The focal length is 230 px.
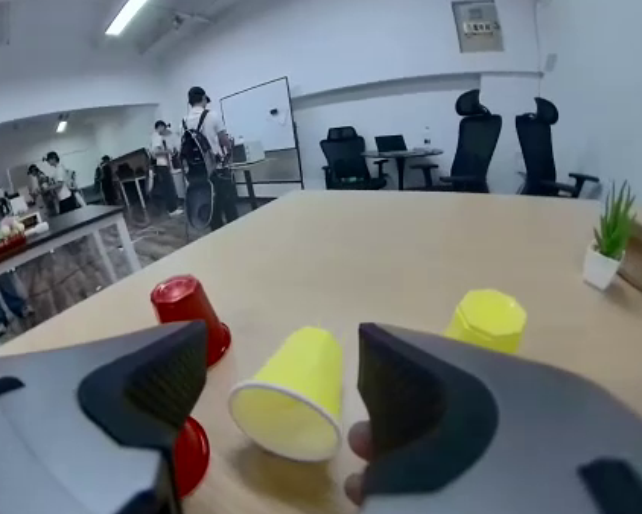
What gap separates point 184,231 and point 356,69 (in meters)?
2.842

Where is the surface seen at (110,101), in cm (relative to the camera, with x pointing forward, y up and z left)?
(228.2, 254.6, 354.3)

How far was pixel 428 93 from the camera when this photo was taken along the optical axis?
1.926 meters

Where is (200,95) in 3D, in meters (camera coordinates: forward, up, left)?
(1.479, 1.389, 1.021)

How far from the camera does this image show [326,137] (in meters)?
2.595

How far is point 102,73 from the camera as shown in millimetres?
1959

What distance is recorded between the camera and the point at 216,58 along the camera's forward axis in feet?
7.855

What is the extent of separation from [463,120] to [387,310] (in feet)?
6.364

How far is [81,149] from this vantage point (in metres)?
2.638

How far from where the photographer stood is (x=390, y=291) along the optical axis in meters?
0.293

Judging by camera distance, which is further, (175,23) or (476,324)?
(175,23)

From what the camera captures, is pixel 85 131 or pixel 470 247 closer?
pixel 470 247

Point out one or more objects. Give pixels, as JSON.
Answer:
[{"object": "yellow cup", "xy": [292, 396]}]

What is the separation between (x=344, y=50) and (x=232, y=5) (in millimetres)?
1909

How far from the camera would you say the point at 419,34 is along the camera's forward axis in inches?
61.67

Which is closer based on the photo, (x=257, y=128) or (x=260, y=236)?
(x=260, y=236)

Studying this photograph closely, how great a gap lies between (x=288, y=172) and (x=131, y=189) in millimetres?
3915

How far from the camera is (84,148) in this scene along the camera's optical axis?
105.40 inches
